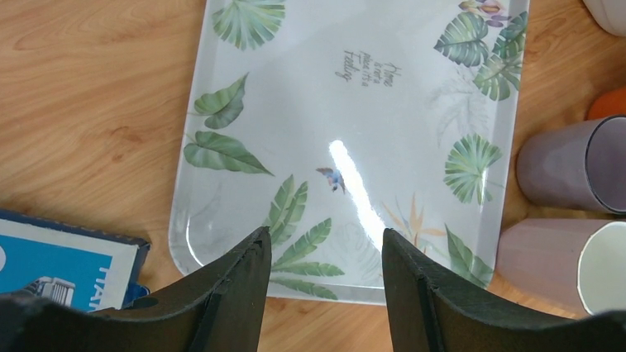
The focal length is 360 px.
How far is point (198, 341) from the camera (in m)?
0.062
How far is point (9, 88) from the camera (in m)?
0.264
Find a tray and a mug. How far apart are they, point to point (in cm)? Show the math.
Tray: pixel (352, 103), depth: about 33.0 cm
Mug: pixel (604, 278), depth: about 30.8 cm
Offset across the image: about 26.9 cm
Depth offset = 33.0 - 30.8 = 2.2 cm
Total distance = sqrt(offset across the image^2 + depth offset^2) = sqrt(26.9^2 + 2.2^2) = 27.0 cm
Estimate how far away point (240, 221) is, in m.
0.306
